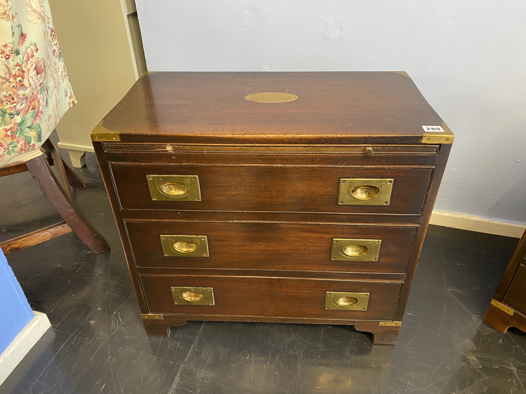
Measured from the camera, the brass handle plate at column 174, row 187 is 94.1 cm away.
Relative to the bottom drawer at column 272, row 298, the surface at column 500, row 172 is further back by 26.8 cm.
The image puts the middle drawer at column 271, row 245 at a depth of 99.9 cm.
